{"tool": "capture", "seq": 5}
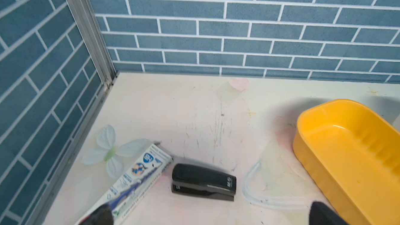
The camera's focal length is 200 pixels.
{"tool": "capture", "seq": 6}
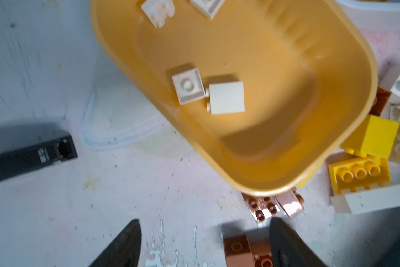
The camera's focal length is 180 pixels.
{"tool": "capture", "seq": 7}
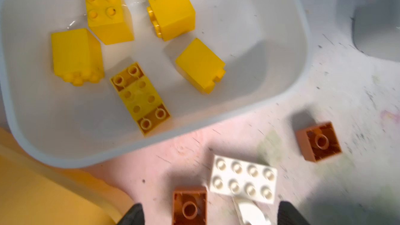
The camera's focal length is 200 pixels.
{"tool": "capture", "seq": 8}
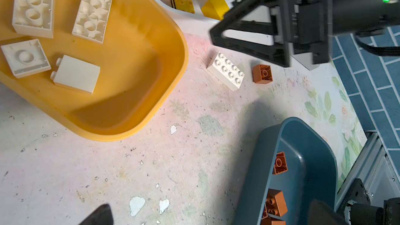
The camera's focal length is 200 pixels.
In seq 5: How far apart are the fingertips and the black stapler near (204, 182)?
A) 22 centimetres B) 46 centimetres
A) 22 centimetres
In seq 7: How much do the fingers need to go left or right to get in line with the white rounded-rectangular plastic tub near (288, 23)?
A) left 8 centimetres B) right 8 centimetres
B) right 8 centimetres
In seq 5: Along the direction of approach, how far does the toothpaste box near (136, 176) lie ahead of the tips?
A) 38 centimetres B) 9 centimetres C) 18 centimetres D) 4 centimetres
C) 18 centimetres
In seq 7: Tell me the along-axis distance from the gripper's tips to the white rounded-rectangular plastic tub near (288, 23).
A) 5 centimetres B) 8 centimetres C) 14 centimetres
C) 14 centimetres
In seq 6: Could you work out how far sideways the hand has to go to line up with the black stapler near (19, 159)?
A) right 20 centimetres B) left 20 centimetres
B) left 20 centimetres
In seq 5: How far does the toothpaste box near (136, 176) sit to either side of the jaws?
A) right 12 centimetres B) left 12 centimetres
B) left 12 centimetres
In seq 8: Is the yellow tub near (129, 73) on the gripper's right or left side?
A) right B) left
B) left
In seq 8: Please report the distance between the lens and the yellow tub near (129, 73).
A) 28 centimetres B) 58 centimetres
A) 28 centimetres
